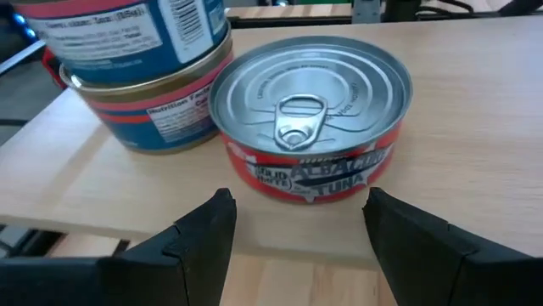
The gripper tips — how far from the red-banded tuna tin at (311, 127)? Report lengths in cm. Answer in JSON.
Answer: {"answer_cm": 3.0}
